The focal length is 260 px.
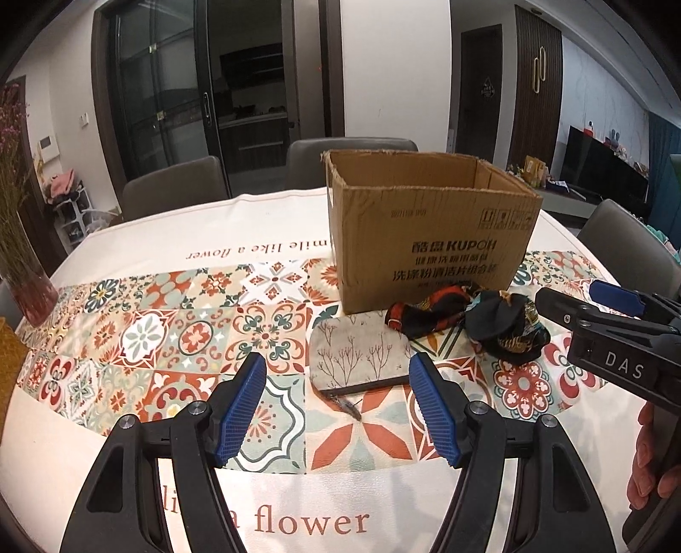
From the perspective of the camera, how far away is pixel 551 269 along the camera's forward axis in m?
0.35

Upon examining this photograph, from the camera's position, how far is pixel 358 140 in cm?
62.2

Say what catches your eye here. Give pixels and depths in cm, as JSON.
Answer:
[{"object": "grey pouch", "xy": [362, 357], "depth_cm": 24.2}, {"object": "table", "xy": [141, 238], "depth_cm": 49.1}, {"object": "cardboard box", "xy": [430, 238], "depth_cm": 23.3}]

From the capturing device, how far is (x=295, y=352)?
26.3 cm

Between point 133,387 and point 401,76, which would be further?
point 401,76

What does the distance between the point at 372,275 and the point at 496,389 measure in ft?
0.58

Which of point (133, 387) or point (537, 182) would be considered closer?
point (133, 387)

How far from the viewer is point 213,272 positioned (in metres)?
0.37

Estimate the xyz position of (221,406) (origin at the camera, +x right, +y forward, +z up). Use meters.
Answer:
(-0.039, 0.076, -0.040)

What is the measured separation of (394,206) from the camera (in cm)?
20.7

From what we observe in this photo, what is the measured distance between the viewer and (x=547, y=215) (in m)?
0.52

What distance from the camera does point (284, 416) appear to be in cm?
21.0

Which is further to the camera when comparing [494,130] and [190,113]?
[494,130]

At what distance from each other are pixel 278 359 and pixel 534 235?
55.3 centimetres

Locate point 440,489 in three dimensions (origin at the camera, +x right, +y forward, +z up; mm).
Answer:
(83, 152, -160)

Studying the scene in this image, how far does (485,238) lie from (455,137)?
362.0 cm

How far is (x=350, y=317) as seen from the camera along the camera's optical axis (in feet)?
0.84

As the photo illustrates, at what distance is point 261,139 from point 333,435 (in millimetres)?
3370
